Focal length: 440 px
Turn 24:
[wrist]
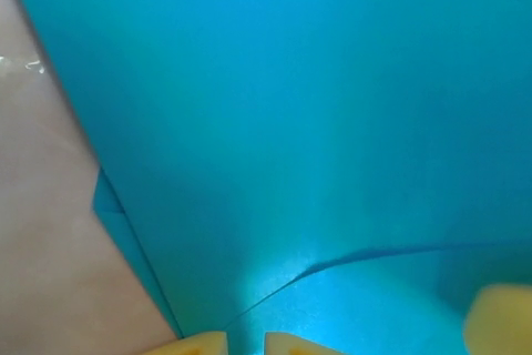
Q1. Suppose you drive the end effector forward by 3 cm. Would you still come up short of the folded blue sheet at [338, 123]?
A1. No.

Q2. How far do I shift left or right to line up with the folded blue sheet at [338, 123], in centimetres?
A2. right by 1.9

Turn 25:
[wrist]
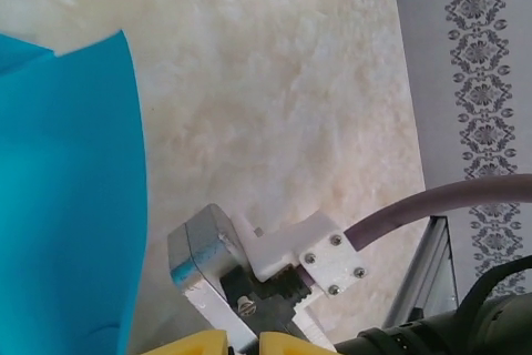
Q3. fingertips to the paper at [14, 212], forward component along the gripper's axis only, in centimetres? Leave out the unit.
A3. 6.7

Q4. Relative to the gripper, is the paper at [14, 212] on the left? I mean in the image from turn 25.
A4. Yes.

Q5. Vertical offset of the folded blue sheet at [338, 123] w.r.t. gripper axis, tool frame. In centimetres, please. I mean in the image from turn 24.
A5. up by 4.5

